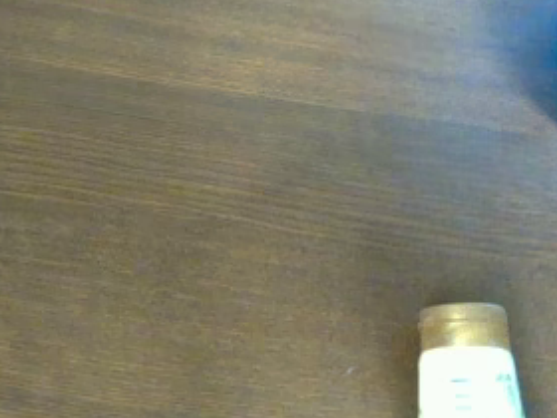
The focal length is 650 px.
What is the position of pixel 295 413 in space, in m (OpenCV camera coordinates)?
(0.009, 0.126, 0.404)

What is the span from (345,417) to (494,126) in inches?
9.86

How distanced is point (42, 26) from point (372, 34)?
259mm

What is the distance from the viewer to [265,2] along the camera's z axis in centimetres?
53.2

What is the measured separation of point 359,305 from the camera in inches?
17.44

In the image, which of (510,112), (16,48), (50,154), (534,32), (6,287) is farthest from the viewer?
(534,32)

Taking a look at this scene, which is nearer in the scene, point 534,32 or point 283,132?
point 283,132

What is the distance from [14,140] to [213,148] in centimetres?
14.3

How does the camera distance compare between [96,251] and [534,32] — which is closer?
[96,251]

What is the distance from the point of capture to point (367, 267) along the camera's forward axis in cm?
45.5

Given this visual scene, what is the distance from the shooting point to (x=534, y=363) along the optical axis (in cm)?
45.3

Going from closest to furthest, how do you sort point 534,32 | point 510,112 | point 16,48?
point 16,48
point 510,112
point 534,32

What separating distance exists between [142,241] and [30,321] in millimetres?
90

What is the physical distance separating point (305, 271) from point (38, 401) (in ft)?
0.631

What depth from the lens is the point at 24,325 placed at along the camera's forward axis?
0.385 m

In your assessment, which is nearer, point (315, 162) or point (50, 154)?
point (50, 154)

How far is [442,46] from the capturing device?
21.56 inches

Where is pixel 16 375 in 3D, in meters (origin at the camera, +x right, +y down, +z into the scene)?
(-0.160, 0.103, 0.372)

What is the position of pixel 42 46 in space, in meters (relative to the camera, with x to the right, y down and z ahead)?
(-0.179, -0.124, 0.472)

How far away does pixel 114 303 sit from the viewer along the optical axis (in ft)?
1.329

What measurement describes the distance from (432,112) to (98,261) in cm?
27.4

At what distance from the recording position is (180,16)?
51.0 centimetres

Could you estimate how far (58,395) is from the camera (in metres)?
0.373
